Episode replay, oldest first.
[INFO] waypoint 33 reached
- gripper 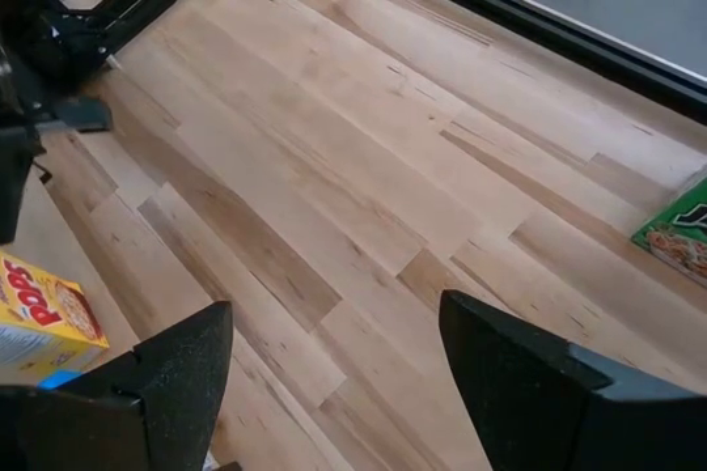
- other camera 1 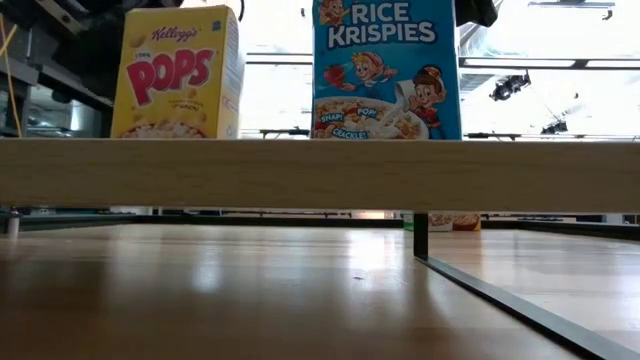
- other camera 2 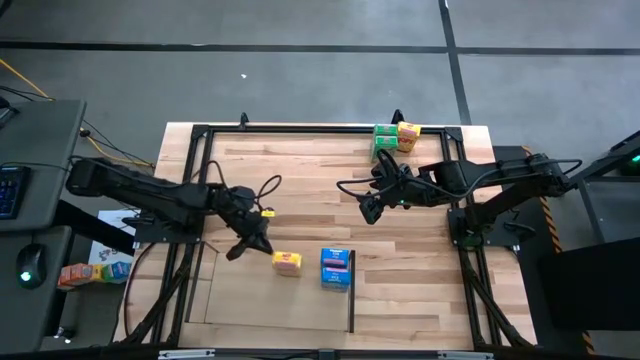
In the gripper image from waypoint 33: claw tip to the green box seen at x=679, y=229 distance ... 0.321 m.
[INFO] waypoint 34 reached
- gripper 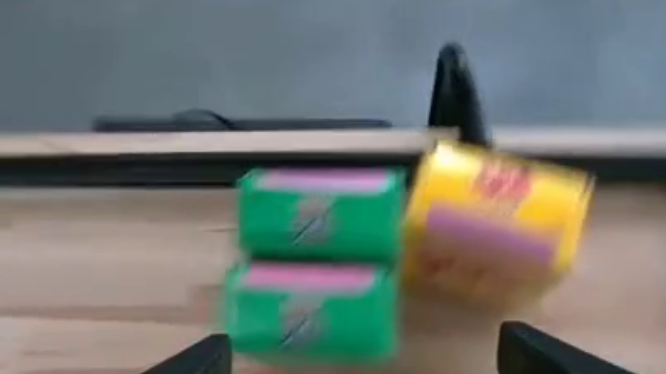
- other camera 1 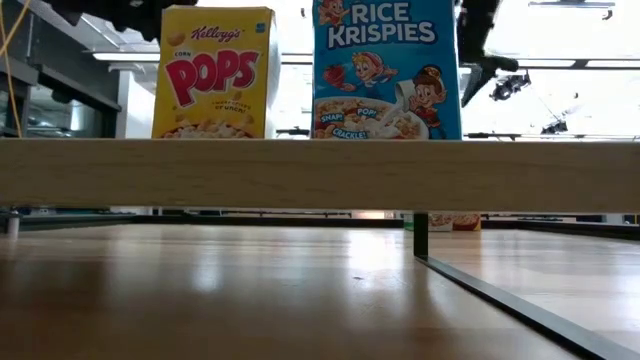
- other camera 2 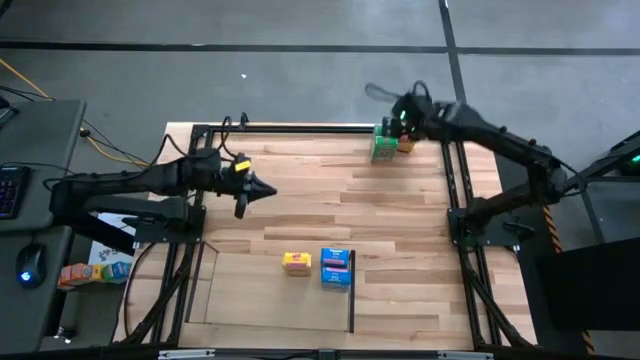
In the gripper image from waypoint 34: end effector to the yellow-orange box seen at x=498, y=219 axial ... 0.125 m.
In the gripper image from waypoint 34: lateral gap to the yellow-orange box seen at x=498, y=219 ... 0.067 m to the right.
